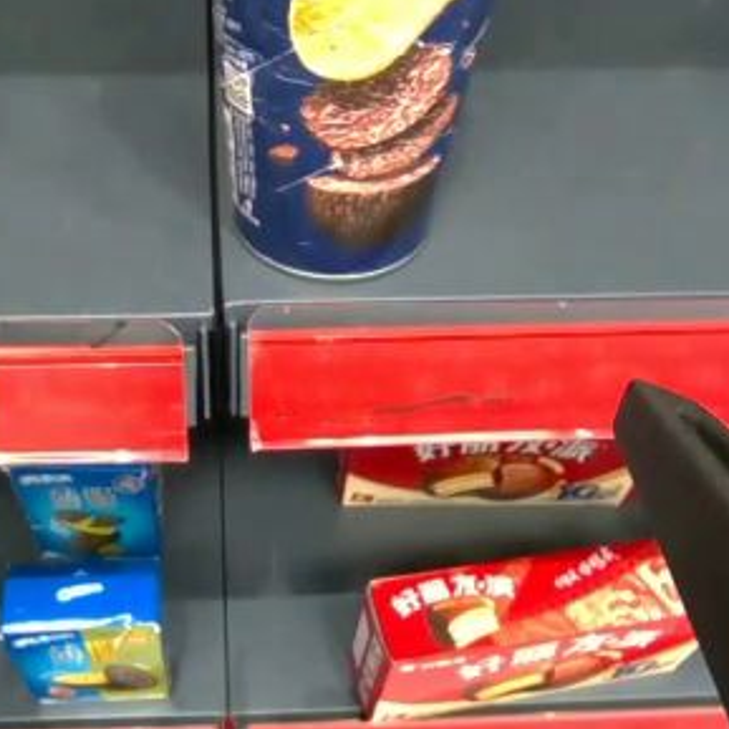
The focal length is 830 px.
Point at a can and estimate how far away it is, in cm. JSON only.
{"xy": [344, 46], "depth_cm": 20.8}
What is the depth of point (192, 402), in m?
0.267
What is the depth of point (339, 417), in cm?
26.7
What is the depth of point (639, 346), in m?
0.264
